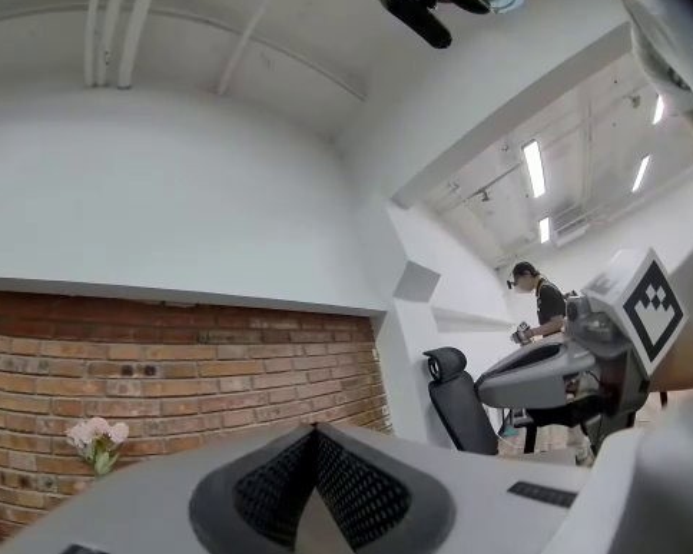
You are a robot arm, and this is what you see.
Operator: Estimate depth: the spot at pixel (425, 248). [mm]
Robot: The depth is 1434 mm.
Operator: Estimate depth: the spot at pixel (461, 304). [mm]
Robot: The depth is 2041 mm.
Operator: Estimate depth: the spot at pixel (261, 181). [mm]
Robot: The depth is 1053 mm.
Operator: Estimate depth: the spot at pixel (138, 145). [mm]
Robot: The depth is 656 mm.
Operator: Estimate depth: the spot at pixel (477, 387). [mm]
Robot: The depth is 161 mm.
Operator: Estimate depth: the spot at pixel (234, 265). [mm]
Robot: The depth is 717 mm.
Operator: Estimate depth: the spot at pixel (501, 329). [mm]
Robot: I'd say 3604 mm.
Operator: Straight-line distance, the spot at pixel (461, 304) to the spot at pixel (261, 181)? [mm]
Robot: They're about 2003 mm apart.
